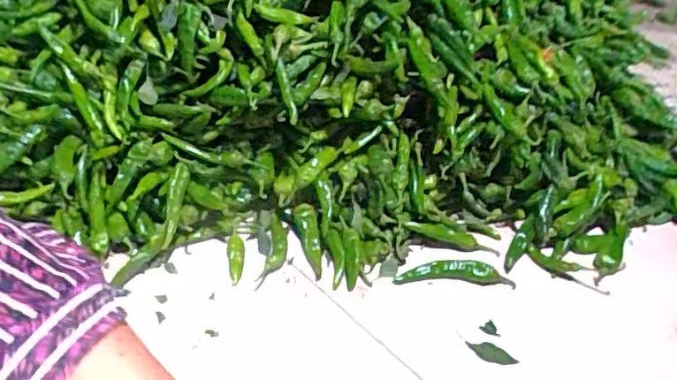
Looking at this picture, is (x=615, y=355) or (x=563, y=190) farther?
(x=563, y=190)

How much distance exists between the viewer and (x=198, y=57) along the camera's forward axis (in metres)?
0.897

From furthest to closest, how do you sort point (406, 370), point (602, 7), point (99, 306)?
point (602, 7), point (406, 370), point (99, 306)

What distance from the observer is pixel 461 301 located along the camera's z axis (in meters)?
0.835

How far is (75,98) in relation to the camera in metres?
0.889

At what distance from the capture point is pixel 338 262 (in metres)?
0.912

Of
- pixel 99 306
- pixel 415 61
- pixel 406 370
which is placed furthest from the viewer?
pixel 415 61

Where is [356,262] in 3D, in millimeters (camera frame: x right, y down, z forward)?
(27, 109, 872)

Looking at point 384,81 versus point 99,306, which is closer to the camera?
point 99,306

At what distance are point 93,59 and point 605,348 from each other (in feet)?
2.706

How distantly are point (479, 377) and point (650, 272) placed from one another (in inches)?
13.19

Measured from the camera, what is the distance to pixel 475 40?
3.004 feet

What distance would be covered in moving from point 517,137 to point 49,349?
750mm

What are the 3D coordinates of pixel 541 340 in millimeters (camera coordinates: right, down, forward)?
(272, 202, 781)

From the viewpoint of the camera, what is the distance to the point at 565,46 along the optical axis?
0.980m

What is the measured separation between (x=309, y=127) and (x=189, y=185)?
0.213m

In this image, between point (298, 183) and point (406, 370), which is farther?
point (298, 183)

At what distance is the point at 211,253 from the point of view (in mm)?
910

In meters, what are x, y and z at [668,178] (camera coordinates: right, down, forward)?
(0.534, -0.019, 0.944)

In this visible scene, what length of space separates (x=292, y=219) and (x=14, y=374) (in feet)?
2.378

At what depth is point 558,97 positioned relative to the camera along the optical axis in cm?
85.6

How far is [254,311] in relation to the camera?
2.759 feet

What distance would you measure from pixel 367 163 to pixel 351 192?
0.053 m
